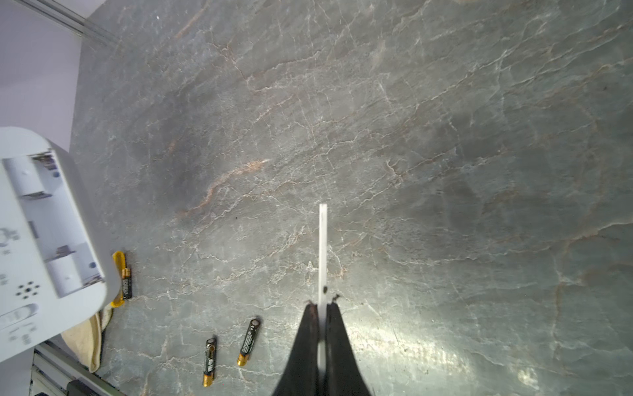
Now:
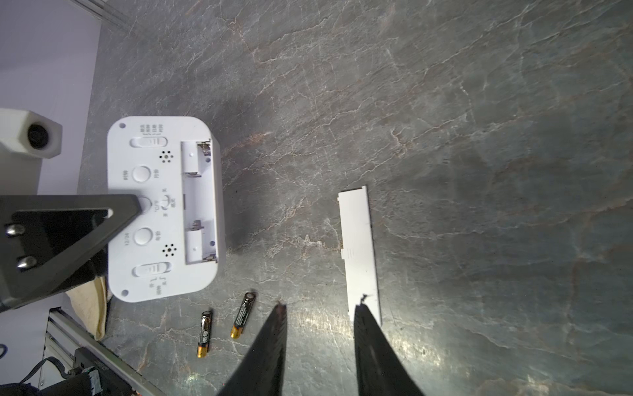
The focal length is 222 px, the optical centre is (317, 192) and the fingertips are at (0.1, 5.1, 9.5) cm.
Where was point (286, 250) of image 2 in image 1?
[290, 277]
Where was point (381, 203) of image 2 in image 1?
[381, 231]
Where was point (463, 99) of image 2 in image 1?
[452, 134]
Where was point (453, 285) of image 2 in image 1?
[451, 308]
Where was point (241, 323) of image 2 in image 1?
[248, 351]
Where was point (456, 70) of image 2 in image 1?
[444, 107]
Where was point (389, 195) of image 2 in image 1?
[388, 223]
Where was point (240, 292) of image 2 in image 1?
[244, 319]
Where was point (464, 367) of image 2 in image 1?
[464, 384]
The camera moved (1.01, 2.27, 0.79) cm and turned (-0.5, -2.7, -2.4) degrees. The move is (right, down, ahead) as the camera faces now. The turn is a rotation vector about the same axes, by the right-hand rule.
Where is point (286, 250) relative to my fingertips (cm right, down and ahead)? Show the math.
Match in image 1: (290, 277)
Lens distortion: small, but non-square pixels can throw off triangulation
Depth ≈ 21.3 cm
Right of the camera ≈ -3.0 cm
Down from the camera ≈ 5.2 cm
Offset = (right, down, depth) - fingertips = (-3.0, 5.2, 21.3) - (0.1, 5.1, 9.5) = (-3.1, 0.1, 11.8) cm
Is that point where the fingertips would close? no
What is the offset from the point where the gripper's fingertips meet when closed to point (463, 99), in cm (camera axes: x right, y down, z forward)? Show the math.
Match in image 1: (452, 134)
Lens distortion: small
With the camera's turn undone = (452, 134) rotated by (0.5, 2.7, 2.4) degrees = (470, 136)
Parallax in y = 136 - 99 = 37 px
Pixels from centre = 136 - 192 = -56 px
Depth = (focal length · move down - pixels from centre · move ahead) / parallax = (222 · 2.27 - (-56) · 0.79) / 37 = (503.94 - (-44.24)) / 37 = 548.18 / 37 = 14.8 cm
Right of the camera ≈ 9.7 cm
Down from the camera ≈ -5.8 cm
Offset = (right, down, depth) - fingertips = (9.7, -5.8, 14.8) - (0.1, 5.1, 9.5) = (9.6, -10.9, 5.3) cm
Is that point where the fingertips would close? no
